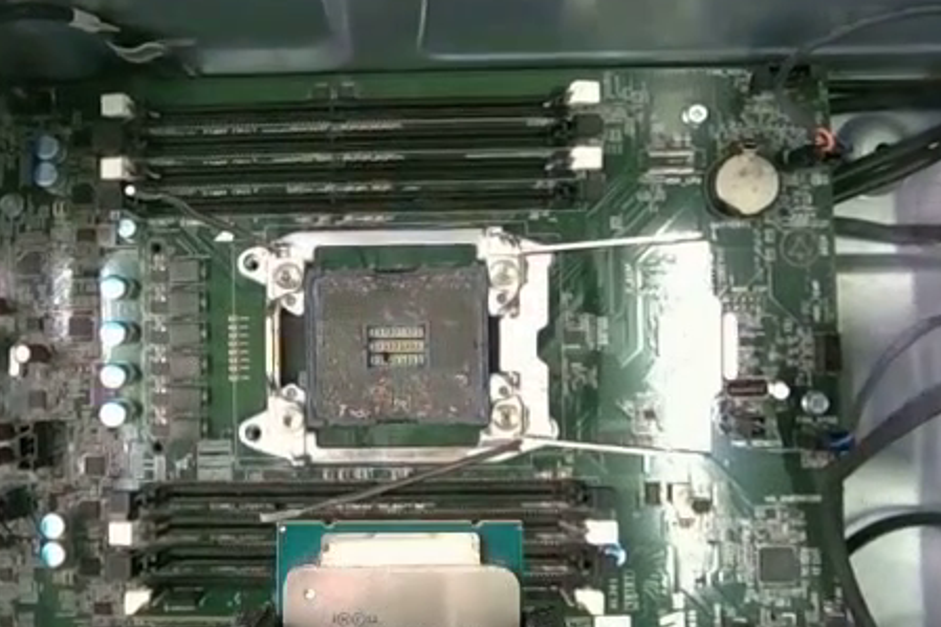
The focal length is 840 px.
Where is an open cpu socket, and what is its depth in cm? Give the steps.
Position in the image: (397, 351)
Edge pixels: (267, 346), (537, 346)
Size in pixels = 537 - 267 = 270 px
Real size ~ 8.7 cm
Distance = focal length * real size / size in pixels = 840 * 8.7 / 270 = 27.1 cm
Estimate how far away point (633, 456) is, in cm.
27.0
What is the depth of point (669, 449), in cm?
26.8
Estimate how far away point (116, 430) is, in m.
0.276
